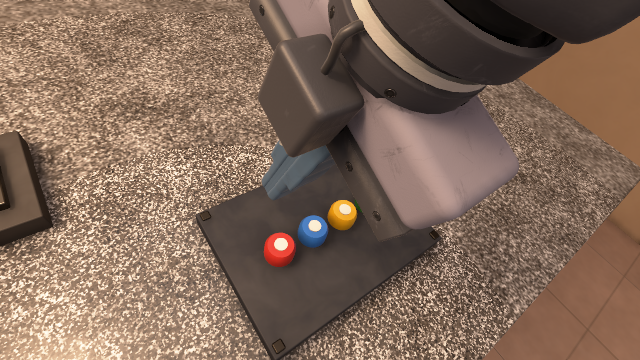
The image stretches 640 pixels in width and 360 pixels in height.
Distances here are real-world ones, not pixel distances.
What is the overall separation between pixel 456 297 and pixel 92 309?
0.443 meters

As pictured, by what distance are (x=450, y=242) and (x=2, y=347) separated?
54.4 centimetres

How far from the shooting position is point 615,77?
1.594 m

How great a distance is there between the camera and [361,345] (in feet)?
1.248

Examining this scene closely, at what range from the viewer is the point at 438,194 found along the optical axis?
0.343 ft

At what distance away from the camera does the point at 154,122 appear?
1.699 ft

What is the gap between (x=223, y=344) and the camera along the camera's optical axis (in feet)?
1.160

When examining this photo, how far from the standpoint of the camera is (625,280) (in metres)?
1.609

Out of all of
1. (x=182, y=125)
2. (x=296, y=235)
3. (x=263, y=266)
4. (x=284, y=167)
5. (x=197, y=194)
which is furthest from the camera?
(x=182, y=125)

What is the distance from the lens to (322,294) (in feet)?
1.256

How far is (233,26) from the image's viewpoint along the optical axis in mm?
724

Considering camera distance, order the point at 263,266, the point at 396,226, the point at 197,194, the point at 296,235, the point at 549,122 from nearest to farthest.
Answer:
the point at 396,226 < the point at 263,266 < the point at 296,235 < the point at 197,194 < the point at 549,122

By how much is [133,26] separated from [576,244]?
0.918m

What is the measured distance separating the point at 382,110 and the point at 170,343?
35.7cm

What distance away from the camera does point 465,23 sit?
0.243 feet

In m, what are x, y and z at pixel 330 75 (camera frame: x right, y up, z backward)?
(0.004, 0.036, -0.110)

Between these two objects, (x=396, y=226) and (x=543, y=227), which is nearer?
(x=396, y=226)

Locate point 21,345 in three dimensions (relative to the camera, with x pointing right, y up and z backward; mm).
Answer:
(-296, -164, -319)

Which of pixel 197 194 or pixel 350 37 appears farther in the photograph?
pixel 197 194

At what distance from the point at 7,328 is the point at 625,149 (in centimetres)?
234.4

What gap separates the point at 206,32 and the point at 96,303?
0.564 meters

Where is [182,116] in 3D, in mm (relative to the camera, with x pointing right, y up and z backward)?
(-229, 106, -537)
